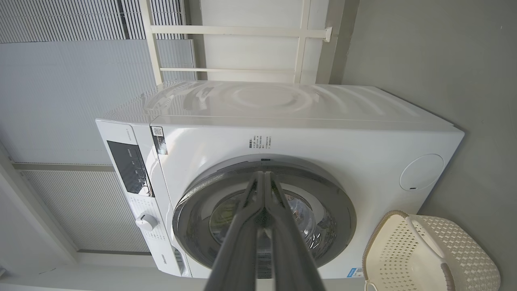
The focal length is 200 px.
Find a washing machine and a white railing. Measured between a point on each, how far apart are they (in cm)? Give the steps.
Washing machine: at (356, 148), depth: about 43.3 cm
White railing: at (300, 32), depth: about 101.0 cm
Gap across the image: about 57.6 cm
Depth gap = 101.0 - 43.3 = 57.7 cm
Distance = sqrt(gap across the image^2 + depth gap^2) = sqrt(57.6^2 + 57.7^2) = 81.5 cm
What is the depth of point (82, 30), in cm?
104.3
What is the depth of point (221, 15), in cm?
101.2
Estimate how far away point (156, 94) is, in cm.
57.0
